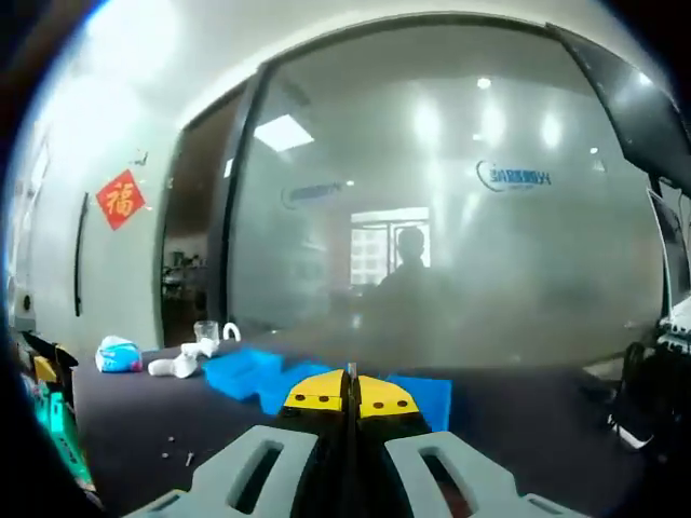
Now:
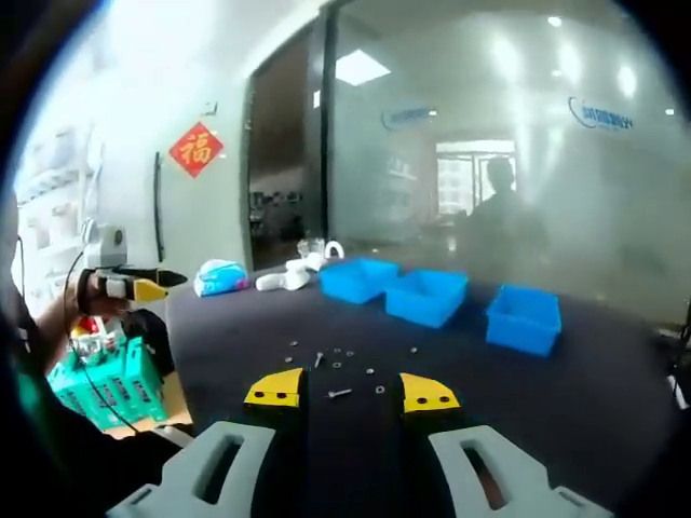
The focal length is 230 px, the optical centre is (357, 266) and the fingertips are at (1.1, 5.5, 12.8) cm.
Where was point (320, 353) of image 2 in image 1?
[191, 453]
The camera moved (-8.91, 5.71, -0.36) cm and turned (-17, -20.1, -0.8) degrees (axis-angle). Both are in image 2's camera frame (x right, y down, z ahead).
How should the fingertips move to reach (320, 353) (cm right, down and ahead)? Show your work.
Match in image 1: (191, 453)
Lens distortion: too large to triangulate
Depth ≈ 29.4 cm
Right of the camera ≈ -5.0 cm
Down from the camera ≈ 11.8 cm
From the fingertips = (right, down, depth) - fingertips = (-5.0, 11.8, 29.4) - (1.1, 5.5, 12.8) = (-6.1, 6.3, 16.6) cm
If I closed now, would that point be between the fingertips? no
